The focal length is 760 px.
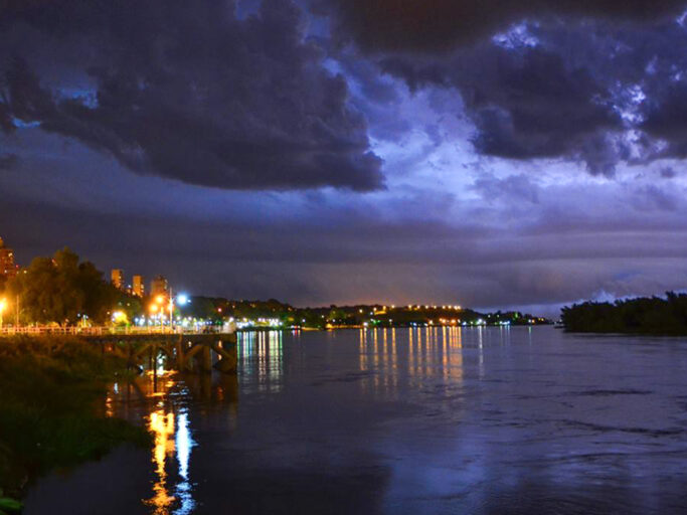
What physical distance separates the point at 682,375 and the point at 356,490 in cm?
5469

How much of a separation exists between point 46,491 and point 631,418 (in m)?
31.8

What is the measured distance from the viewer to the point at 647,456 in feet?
105

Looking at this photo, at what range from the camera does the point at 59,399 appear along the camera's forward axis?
38249 millimetres

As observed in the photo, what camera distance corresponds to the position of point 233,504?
24627 millimetres

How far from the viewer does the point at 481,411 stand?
157ft

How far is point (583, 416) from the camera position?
44474 mm

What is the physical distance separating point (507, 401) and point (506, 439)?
16.4 metres

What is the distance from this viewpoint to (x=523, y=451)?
110ft

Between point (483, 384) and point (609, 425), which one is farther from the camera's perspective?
point (483, 384)

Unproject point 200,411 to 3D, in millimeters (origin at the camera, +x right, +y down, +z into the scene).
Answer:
(-8871, 9593, 47191)

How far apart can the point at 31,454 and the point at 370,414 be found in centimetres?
2324

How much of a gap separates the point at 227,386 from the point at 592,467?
4025 cm

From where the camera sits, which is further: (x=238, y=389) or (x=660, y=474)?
(x=238, y=389)

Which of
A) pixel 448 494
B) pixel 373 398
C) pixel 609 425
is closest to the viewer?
pixel 448 494

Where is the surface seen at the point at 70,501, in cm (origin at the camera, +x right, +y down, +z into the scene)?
(-875, 784, 2433)

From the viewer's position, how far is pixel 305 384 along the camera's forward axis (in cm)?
6857

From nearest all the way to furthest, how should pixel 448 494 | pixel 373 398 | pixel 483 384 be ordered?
pixel 448 494 < pixel 373 398 < pixel 483 384

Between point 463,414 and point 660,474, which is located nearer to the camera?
point 660,474

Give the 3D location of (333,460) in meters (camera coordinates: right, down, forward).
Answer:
(-0.43, 8.58, 32.28)

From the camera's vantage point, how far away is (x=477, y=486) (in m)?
27.0

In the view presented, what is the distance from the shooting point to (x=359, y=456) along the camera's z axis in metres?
33.1

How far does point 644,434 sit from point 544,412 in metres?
9.09
